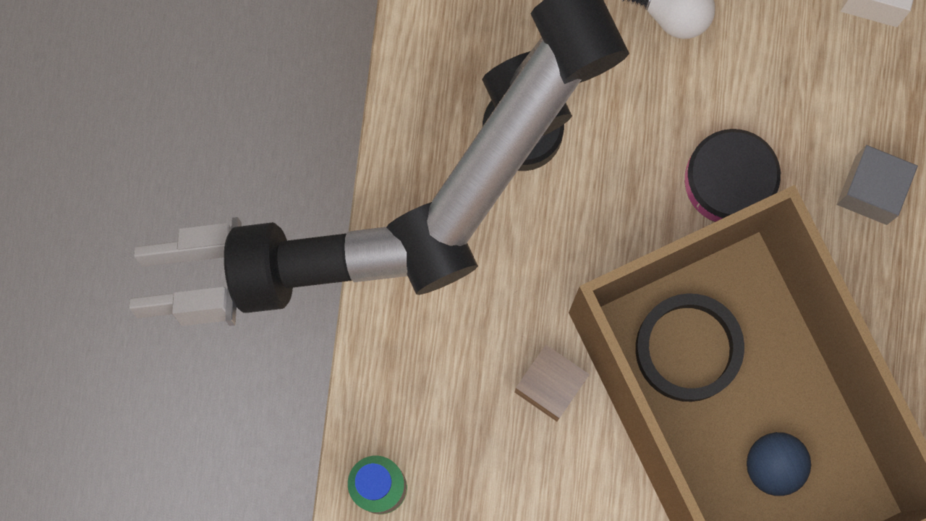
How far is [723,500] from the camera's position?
1.673 m

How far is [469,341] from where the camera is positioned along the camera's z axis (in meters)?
1.699

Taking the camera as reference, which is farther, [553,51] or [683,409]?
[683,409]

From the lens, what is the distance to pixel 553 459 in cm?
168.2

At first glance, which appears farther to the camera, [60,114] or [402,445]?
[60,114]

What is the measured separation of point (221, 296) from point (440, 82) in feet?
1.043

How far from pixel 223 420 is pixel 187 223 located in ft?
0.871

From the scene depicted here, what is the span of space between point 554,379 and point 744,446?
189 mm

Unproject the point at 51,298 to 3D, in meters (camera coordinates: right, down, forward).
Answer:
(-0.542, 0.050, 2.434)

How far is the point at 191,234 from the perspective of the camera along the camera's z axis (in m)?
1.608

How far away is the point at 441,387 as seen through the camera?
169.2cm

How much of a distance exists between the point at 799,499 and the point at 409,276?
0.421 metres

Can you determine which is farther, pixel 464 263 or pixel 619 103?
pixel 619 103

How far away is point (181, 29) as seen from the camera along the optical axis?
2.492m

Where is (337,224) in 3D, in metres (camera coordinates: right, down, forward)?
(-0.166, -0.047, 2.449)

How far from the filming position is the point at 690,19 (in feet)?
5.562

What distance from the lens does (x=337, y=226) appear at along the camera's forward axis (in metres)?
2.449

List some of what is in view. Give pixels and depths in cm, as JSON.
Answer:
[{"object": "block", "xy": [551, 383], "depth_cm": 164.5}, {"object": "can", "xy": [731, 173], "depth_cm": 168.7}]
